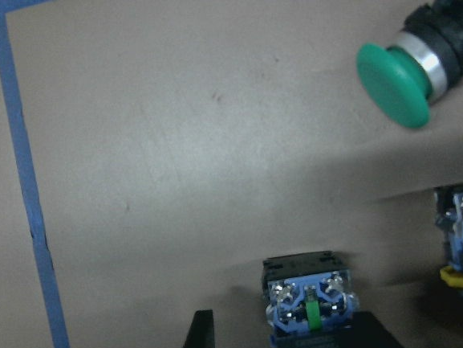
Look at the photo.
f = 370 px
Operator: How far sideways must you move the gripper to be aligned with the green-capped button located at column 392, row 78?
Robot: Right 0.036 metres.
